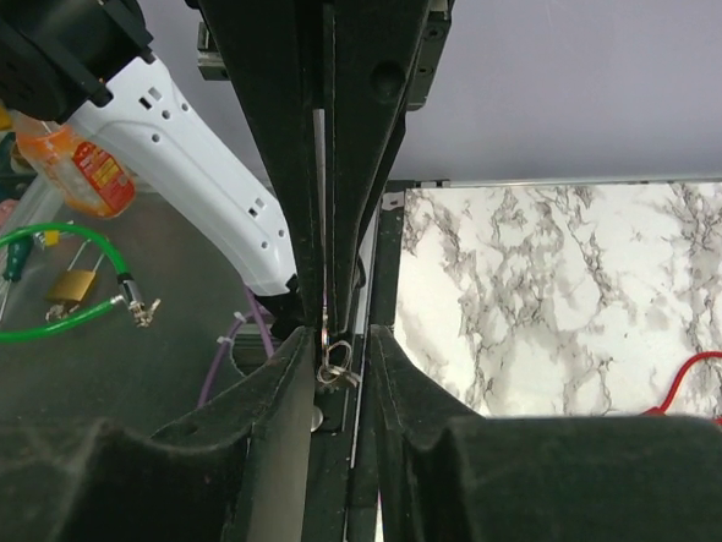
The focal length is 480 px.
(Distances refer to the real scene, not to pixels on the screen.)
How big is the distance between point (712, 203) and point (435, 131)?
0.347 metres

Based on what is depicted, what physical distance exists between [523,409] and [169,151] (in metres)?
0.381

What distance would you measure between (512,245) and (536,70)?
0.205 m

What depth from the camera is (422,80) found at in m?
0.154

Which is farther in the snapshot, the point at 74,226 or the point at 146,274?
the point at 74,226

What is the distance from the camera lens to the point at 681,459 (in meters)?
0.032

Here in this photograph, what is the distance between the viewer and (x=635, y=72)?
0.544 meters

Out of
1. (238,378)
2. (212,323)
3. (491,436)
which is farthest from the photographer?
(212,323)

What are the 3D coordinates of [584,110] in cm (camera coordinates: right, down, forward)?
(27.6, -19.8, 59.0)

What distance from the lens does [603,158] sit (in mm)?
640

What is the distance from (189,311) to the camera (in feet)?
1.917

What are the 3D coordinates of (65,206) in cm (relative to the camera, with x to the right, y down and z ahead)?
(-46.0, -10.1, 74.1)

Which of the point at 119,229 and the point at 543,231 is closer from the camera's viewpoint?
the point at 543,231

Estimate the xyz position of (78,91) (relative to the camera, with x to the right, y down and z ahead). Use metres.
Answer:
(-0.170, -0.109, 0.287)

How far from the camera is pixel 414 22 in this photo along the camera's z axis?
0.098m

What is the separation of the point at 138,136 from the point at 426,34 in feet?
0.817

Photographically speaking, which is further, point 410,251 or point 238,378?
point 410,251

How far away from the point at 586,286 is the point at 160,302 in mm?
505

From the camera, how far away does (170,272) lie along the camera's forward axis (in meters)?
0.626

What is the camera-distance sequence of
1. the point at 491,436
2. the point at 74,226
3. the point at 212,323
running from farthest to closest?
1. the point at 74,226
2. the point at 212,323
3. the point at 491,436

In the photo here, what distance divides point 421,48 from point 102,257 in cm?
63.7

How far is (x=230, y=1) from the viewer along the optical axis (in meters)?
0.094

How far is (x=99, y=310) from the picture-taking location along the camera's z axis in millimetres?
585
